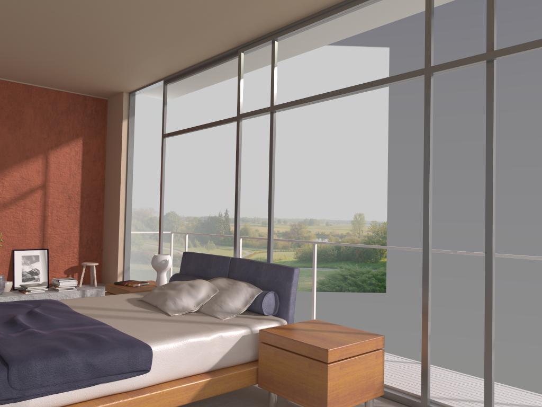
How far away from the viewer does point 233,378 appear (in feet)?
10.2

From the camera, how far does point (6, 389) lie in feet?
7.35

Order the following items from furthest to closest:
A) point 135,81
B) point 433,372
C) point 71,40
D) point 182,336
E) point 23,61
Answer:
point 135,81 > point 23,61 > point 71,40 > point 433,372 > point 182,336

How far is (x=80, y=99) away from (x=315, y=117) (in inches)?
710

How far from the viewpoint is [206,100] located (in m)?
24.0

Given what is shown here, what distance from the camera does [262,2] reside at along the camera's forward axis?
399 centimetres

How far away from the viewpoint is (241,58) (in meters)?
5.00

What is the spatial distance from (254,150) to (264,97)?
2.76m

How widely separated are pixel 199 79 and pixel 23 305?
371 cm

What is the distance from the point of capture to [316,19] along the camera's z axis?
4.18 m

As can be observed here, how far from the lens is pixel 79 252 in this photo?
7.09m

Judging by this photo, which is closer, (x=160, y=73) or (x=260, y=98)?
(x=160, y=73)

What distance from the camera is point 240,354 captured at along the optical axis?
321 centimetres

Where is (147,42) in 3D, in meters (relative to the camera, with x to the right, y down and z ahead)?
(-1.31, -1.70, 4.96)

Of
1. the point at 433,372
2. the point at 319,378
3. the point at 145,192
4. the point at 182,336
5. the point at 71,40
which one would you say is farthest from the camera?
the point at 145,192

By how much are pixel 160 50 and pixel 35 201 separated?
308 cm

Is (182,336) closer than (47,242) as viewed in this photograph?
Yes

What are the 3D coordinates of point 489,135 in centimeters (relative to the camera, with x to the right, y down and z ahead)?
(141, -44, 303)

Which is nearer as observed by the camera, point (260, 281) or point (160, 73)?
point (260, 281)

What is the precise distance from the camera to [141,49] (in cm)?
519

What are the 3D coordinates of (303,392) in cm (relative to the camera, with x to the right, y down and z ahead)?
(20, 116, 288)

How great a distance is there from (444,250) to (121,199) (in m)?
4.72

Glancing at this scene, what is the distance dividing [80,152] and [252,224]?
17.0m
